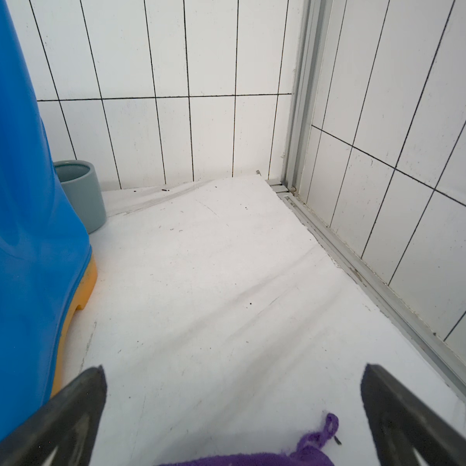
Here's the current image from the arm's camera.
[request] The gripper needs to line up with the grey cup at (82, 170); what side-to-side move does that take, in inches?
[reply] Left 8.1 in.
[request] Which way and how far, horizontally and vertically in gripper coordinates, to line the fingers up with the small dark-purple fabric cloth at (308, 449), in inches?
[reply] Right 1.9 in; down 4.2 in.
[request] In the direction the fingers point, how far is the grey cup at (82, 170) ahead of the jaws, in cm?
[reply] 28.6 cm.
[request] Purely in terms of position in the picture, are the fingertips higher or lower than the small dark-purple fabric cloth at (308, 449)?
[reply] Higher.
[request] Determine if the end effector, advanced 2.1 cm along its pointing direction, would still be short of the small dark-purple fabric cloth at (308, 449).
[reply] Yes.
